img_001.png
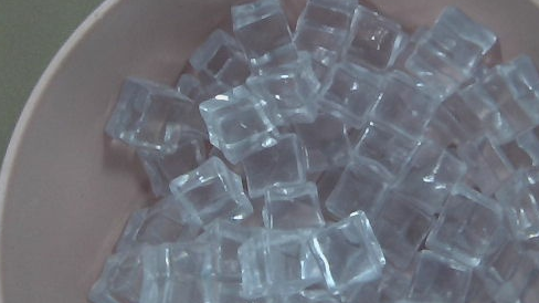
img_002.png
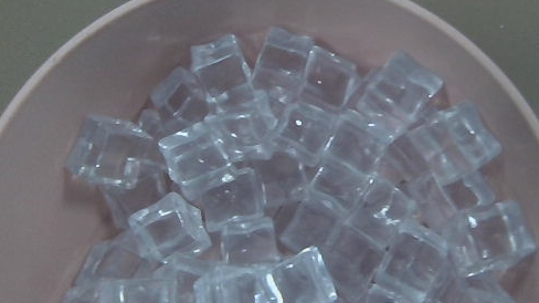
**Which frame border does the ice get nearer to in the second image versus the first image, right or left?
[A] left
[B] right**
A

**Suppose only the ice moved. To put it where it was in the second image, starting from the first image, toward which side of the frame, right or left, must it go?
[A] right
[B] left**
B

